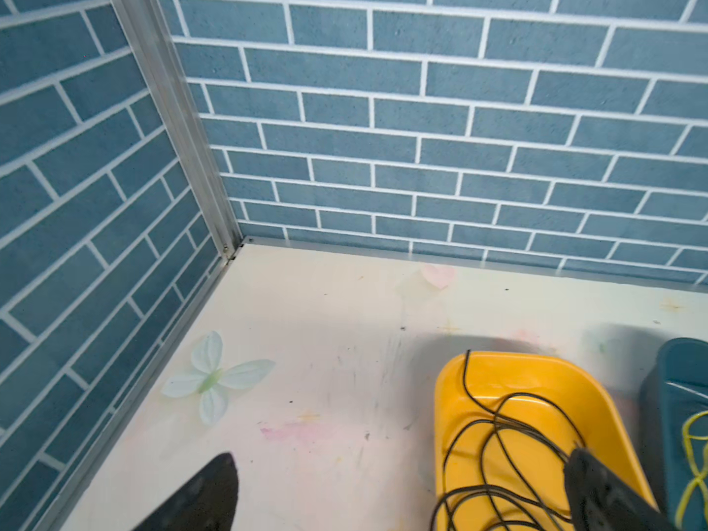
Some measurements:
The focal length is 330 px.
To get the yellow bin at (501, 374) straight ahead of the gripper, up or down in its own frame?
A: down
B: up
A
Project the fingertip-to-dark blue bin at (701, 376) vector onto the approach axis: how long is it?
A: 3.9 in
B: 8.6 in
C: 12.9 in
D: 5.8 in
B
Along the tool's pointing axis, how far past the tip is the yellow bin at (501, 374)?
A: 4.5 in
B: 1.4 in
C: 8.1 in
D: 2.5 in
C
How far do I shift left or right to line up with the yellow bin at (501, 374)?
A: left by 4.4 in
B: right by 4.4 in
B
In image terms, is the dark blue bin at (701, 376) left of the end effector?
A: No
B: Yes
A
